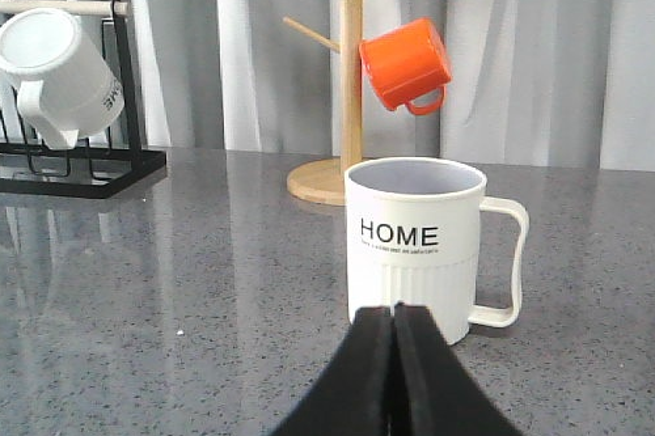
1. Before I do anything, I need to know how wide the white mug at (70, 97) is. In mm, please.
84 mm
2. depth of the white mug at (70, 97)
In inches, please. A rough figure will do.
23 in
